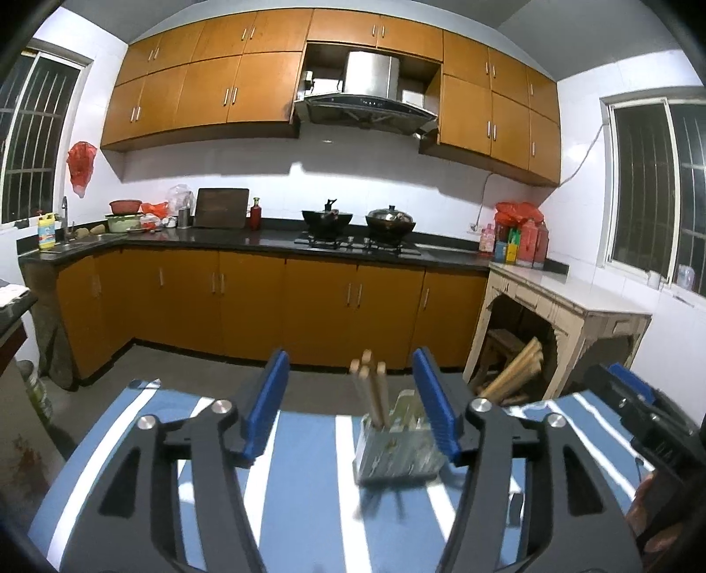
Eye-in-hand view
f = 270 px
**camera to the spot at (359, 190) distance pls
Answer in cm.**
184.4 centimeters.

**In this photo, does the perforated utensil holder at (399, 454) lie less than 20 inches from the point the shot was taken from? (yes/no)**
Yes.

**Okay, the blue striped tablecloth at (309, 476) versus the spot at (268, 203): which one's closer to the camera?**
The blue striped tablecloth at (309, 476).

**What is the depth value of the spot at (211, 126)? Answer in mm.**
1337 millimeters.

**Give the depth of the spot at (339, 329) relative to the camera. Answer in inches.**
60.1 inches.

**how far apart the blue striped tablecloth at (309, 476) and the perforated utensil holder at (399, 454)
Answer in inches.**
5.6 inches.

